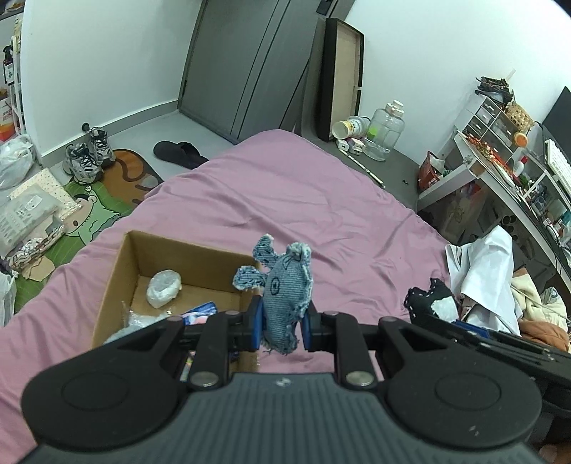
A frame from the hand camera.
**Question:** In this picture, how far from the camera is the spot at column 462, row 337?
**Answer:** Around 126 mm

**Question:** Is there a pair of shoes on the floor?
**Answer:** Yes, on the left

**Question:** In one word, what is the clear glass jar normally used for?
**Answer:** Storage

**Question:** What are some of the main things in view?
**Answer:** Pink sheet, open box, patterned fabric item, glass jar, shoes

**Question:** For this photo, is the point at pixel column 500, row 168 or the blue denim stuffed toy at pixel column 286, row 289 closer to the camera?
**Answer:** The blue denim stuffed toy

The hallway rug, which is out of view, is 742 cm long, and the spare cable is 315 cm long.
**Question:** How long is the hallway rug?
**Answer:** 742 cm

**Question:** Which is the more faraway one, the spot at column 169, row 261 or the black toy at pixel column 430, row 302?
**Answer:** The spot at column 169, row 261

